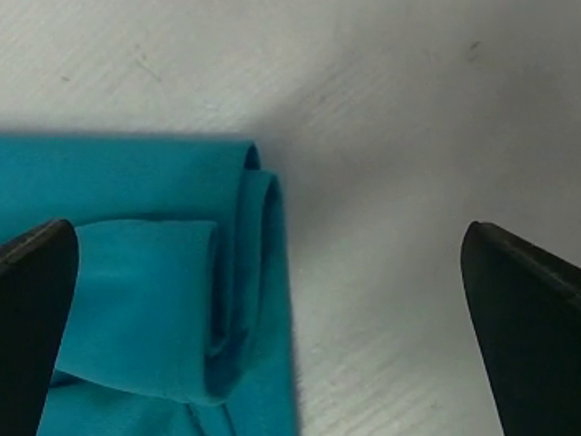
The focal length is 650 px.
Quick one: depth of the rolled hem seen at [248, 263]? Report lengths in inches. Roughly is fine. I'd estimate 8 in.
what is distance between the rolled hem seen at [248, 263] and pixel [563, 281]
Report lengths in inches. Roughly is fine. Estimated: 4 in.
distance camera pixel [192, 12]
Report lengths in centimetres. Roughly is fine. That's 20 cm.
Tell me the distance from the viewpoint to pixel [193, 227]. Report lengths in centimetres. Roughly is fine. Depth: 18 cm.
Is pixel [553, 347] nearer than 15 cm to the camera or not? Yep.
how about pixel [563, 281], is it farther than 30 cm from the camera Nope.
